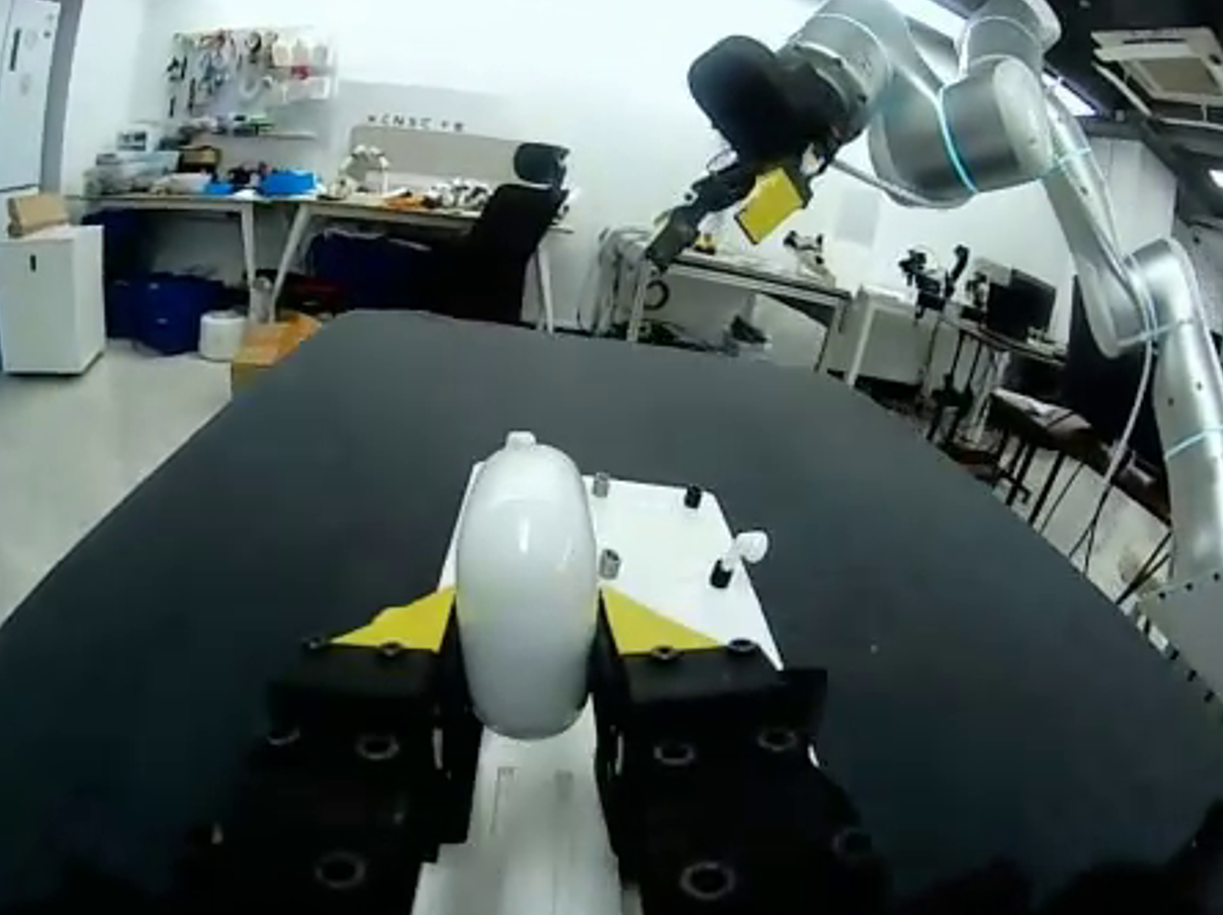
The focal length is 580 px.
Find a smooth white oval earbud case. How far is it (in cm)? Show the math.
Position in the image: (526, 556)
Endpoints: (457, 586), (597, 586)
Span in pixels = 597 − 457 = 140 px
Actual span ≈ 2.6 cm
Depth = focal length × actual span / span in pixels = 580 × 2.6 / 140 = 10.8 cm
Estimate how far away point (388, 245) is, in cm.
228.6
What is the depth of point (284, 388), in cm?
44.9
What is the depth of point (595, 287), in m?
3.086
